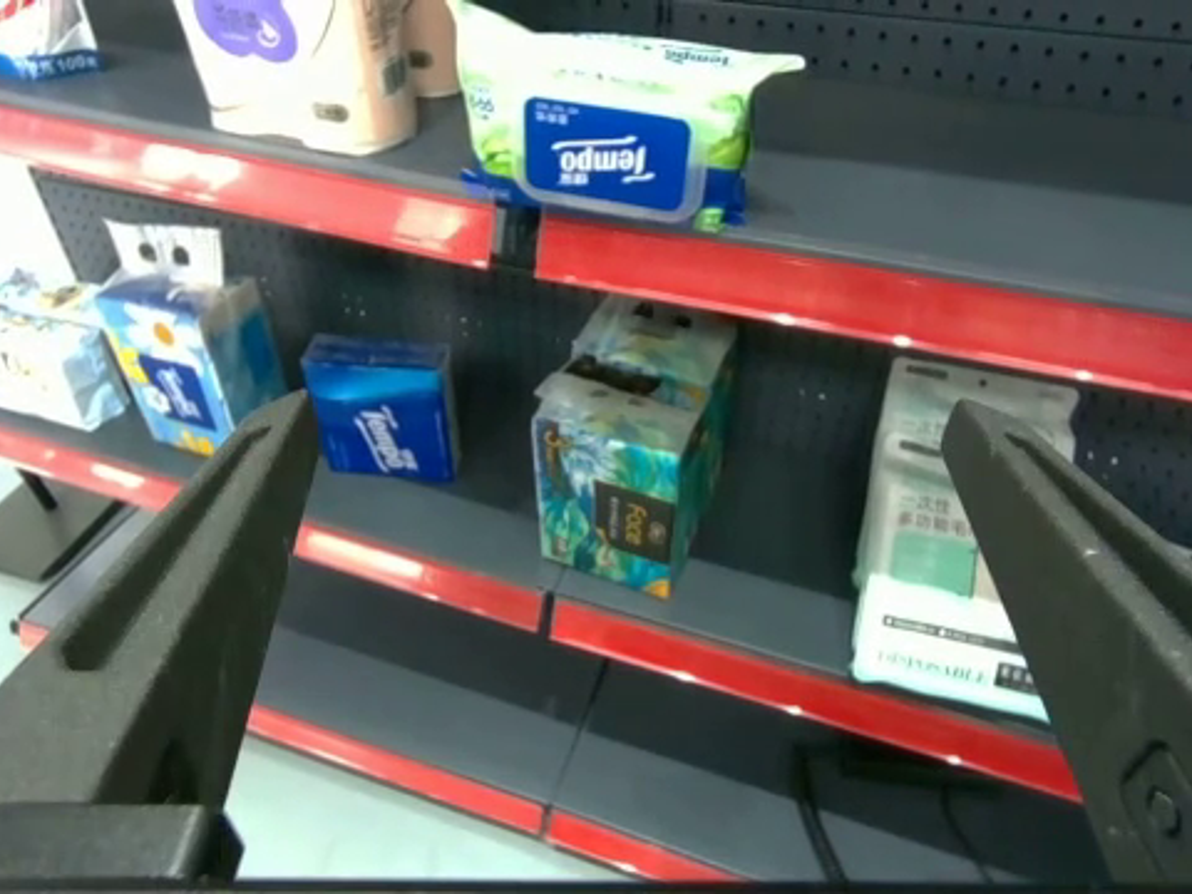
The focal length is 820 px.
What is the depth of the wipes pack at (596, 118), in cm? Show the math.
True span ≈ 15.9 cm
Endpoints: (464, 96), (748, 144)
Span in pixels = √((748 − 464)² + (144 − 96)²) = 288 px
Distance from the camera = focal length × true span ÷ span in pixels = 820 × 15.9 ÷ 288 = 45.3 cm
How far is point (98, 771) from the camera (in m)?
0.069
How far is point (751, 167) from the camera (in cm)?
54.1
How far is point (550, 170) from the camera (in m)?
0.463
